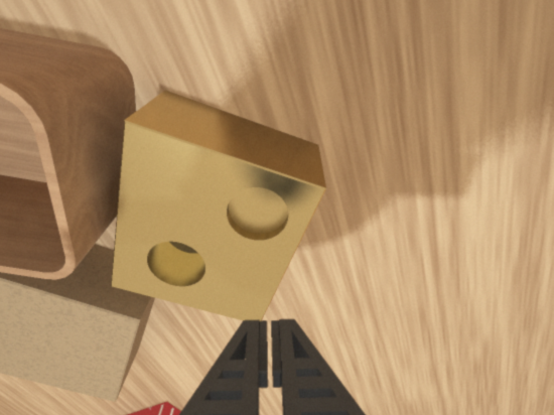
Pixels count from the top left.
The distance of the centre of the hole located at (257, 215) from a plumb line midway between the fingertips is 1.6 cm.
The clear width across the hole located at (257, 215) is 2.3 cm.
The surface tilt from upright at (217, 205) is 90°.
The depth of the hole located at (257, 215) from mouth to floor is 0.5 cm.
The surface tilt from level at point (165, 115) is 90°.
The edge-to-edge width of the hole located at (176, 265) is 2.4 cm.
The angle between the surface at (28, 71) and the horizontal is 90°.
